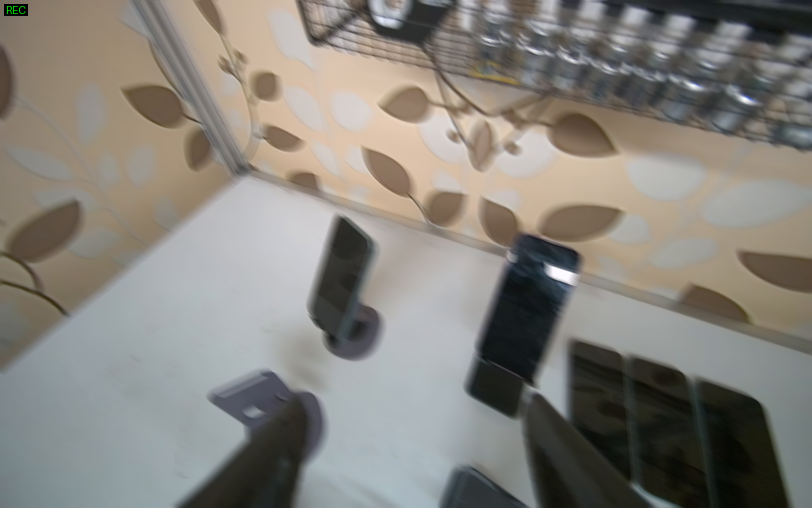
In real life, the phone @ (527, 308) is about 145 mm long.
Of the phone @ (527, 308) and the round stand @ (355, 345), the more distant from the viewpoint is the round stand.
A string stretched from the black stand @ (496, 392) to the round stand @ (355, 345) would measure 204 mm.
